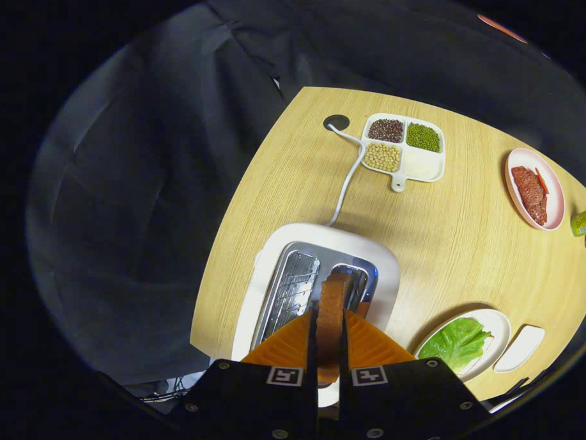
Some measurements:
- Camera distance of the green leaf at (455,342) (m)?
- 0.196 m
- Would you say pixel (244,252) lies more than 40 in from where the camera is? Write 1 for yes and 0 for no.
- 0
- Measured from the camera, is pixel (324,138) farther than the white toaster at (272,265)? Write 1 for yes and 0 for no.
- 1
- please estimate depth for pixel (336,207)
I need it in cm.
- 35.3 cm
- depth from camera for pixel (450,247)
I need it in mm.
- 268 mm
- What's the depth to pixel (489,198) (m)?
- 0.257 m
